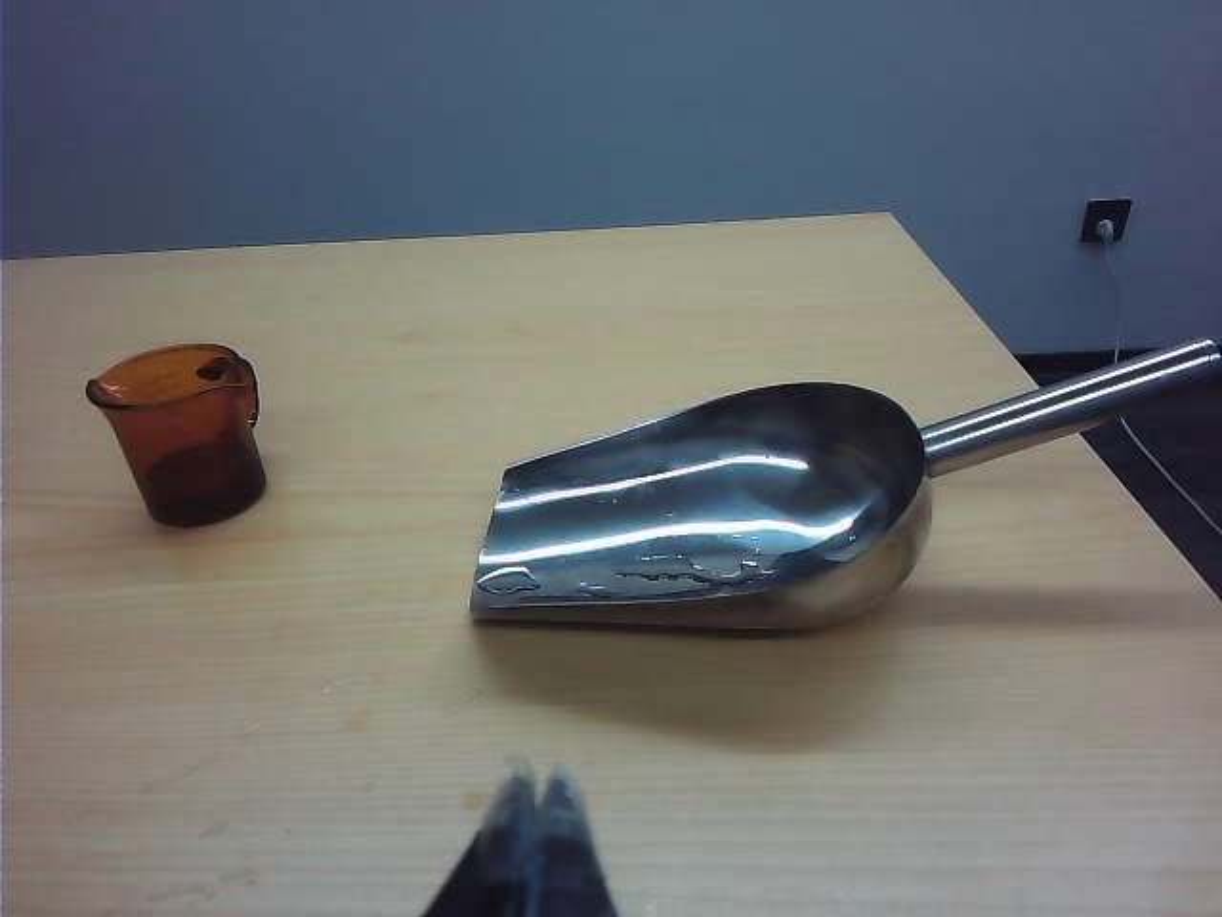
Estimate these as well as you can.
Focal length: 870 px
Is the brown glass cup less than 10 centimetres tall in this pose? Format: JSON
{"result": true}
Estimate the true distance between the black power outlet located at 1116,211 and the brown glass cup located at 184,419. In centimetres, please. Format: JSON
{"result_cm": 195.7}
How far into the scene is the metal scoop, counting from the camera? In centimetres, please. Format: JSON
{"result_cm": 32.4}
